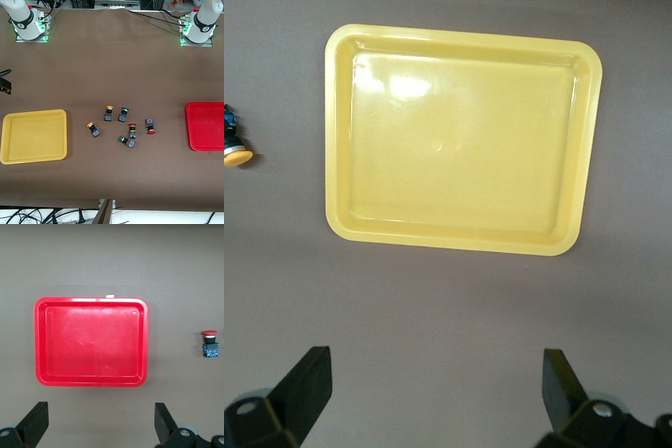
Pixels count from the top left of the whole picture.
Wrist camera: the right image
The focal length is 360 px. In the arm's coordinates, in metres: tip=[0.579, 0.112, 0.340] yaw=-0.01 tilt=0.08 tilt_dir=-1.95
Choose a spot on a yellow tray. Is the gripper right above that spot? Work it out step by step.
Yellow tray: at (456, 140)
Where the gripper would land: (460, 222)
Error right in the image ~ -0.004 m
Error up in the image ~ 0.110 m
Image right, in the arm's axes = (cos(yaw), sin(yaw)) = (cos(-0.01), sin(-0.01)) = (1.000, -0.010)
Image up, in the arm's axes = (-sin(yaw), cos(yaw)) = (0.010, 1.000)
Move = error right * image right + error up * image up = -0.004 * (1.000, -0.010) + 0.110 * (0.010, 1.000) = (-0.003, 0.110) m
New position = tip + move = (0.579, 0.112) + (-0.003, 0.110) = (0.576, 0.222) m
Distance to move = sqrt((-0.003)**2 + 0.110**2) = 0.110 m
Lined up (within 0.02 m)? 0.110 >= 0.02, so no
